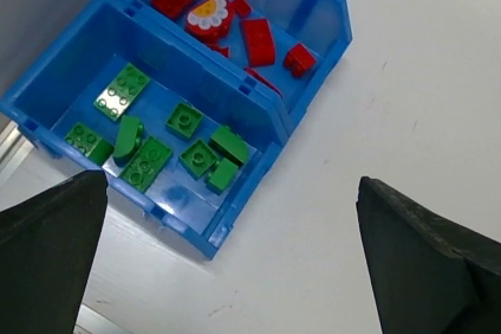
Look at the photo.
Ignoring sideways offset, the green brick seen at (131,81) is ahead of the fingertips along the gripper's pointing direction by 29.5 cm.
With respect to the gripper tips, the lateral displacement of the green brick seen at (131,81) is 12.8 cm to the left.
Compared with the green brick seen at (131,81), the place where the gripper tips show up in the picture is lower.
